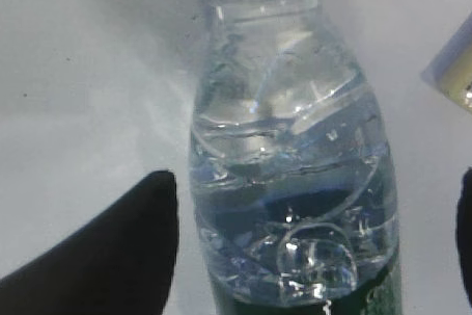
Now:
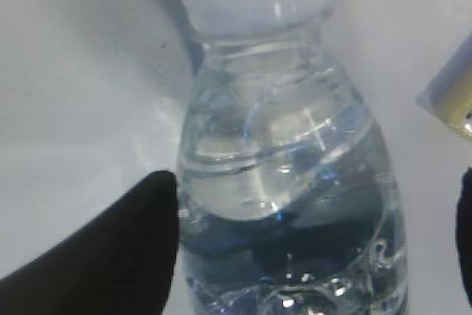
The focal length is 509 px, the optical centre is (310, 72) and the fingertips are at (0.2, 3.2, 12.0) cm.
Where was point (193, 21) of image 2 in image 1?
out of view
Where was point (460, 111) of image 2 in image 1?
[460, 84]
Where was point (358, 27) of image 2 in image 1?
[363, 4]
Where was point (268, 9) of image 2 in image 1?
out of view
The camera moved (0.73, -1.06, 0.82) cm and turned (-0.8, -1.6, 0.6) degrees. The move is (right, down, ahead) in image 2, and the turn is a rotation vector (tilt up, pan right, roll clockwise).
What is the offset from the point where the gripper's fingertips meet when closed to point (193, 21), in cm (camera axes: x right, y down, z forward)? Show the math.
Match in image 1: out of view, so can't triangulate
Depth by eye: about 10.4 cm
Right of the camera = (x - centre x) * depth / focal length = (193 - 310) * 10.4 / 509 = -2.4 cm
Down from the camera = (y - centre y) * depth / focal length = (21 - 72) * 10.4 / 509 = -1.0 cm
Offset = (right, down, depth) - fingertips = (-2.4, -1.0, 10.4) - (0.2, 3.2, 12.0) = (-2.6, -4.2, -1.6) cm
Is that point where the fingertips would close? no
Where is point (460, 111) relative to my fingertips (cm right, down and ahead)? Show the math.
Match in image 1: (460, 84)
Lens distortion: small
With the camera's turn undone = (460, 84) rotated by (0.8, 1.6, -0.6) degrees = (476, 75)
Disparity in y = 75 - 111 = -36 px
Pixels from centre = 75 - 72 = 3 px
Depth = (focal length * move down - pixels from centre * move ahead) / disparity = (509 * (-1.06) - 3 * 0.82) / (-36) = (-539.54 - 2.46) / (-36) = -542 / (-36) = 15.1 cm
Right of the camera = (x - centre x) * depth / focal length = (460 - 310) * 15.1 / 509 = 4.4 cm
Down from the camera = (y - centre y) * depth / focal length = (111 - 72) * 15.1 / 509 = 1.2 cm
Offset = (right, down, depth) - fingertips = (4.4, 1.2, 15.1) - (0.2, 3.2, 12.0) = (4.2, -2.0, 3.1) cm
Is that point where the fingertips would close? no
